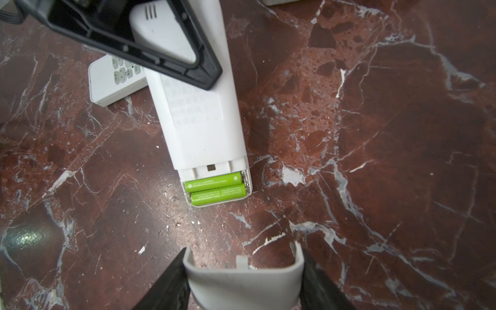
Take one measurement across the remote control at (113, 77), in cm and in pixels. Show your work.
Real size ≈ 5.5 cm
Edges: (103, 56), (123, 97)
Apparent size = sqrt((123 - 103)^2 + (97 - 56)^2) = 46 px
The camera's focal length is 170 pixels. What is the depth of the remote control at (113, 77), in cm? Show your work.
Depth = focal length * real size / apparent size = 170 * 5.5 / 46 = 20.3 cm
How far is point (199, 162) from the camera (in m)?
0.121
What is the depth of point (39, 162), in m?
0.226
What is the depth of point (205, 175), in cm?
13.0
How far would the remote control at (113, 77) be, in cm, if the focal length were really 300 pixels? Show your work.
Depth = focal length * real size / apparent size = 300 * 5.5 / 46 = 35.9 cm
